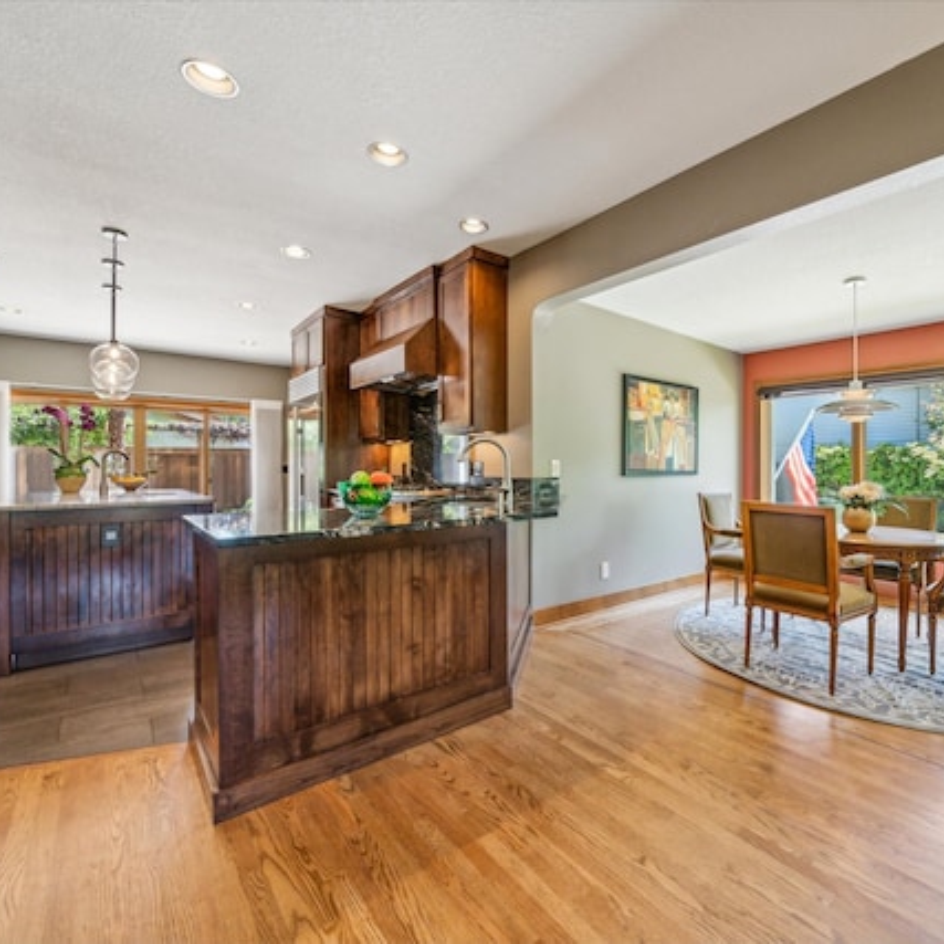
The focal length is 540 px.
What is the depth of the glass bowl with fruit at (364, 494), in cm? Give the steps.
Endpoints: (337, 492), (392, 492)
Actual span ≈ 23.5 cm
Span in the image = 392 - 337 = 55 px
Depth = focal length · actual span / span in the image = 540 · 23.5 / 55 = 230.7 cm
